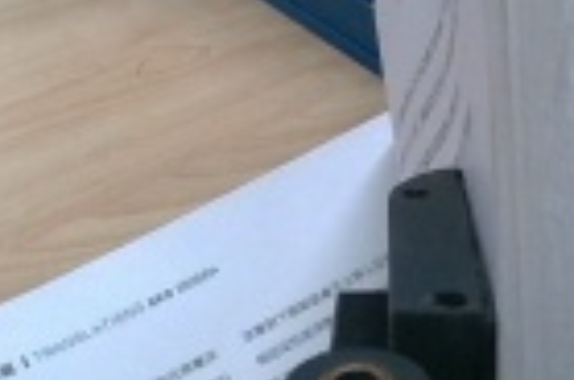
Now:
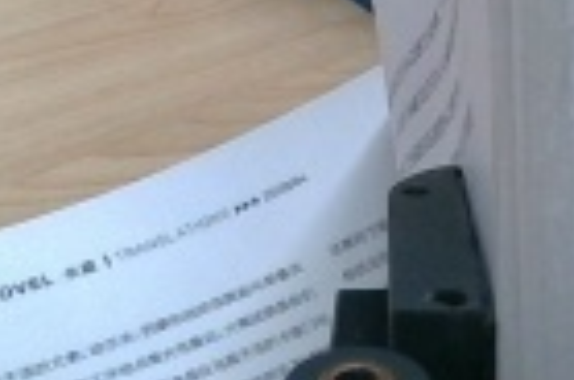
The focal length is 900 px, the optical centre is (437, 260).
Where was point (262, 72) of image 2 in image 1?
[243, 122]
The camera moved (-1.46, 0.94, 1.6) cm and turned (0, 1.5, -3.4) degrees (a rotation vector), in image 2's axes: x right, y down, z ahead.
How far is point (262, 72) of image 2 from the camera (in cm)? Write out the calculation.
In image 1: (243, 122)
Lens distortion: small
With the camera's turn undone = (243, 122) rotated by (0, -1.5, 3.4) degrees = (227, 109)
Disparity in y = 109 - 72 = 37 px
Pixels from centre = 109 - 260 = -151 px
Depth = (focal length * move down - pixels from centre * move ahead) / disparity = (900 * 0.94 - (-151) * 1.6) / 37 = (846 - (-241.6)) / 37 = 1087.6 / 37 = 29.4 cm
